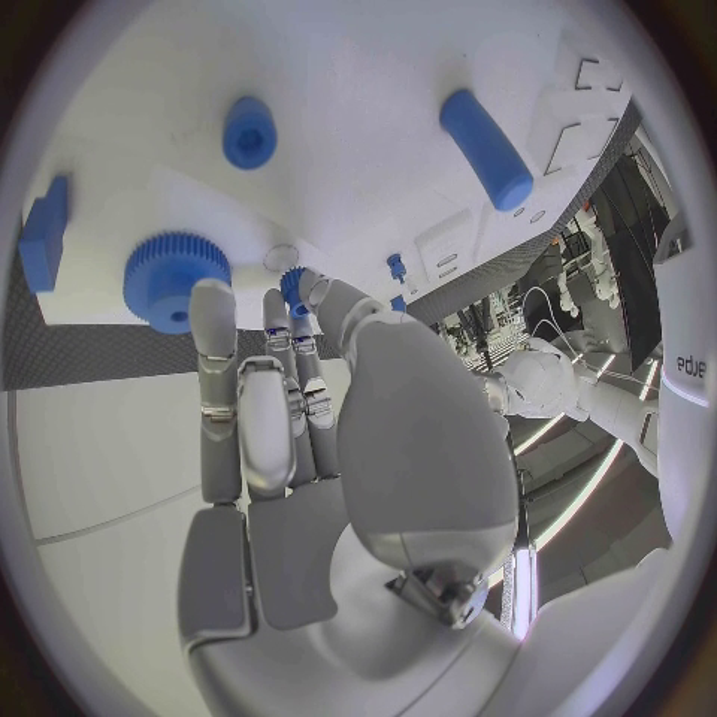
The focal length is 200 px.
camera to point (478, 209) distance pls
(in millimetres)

I'd say 134 millimetres.

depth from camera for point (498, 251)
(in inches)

9.2 inches from the camera.

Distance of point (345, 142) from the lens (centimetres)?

Close to 6.0 centimetres.

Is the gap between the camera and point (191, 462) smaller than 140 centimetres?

yes

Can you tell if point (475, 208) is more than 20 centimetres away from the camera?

no

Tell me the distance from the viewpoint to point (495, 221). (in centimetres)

Somewhere near 15.3 centimetres.

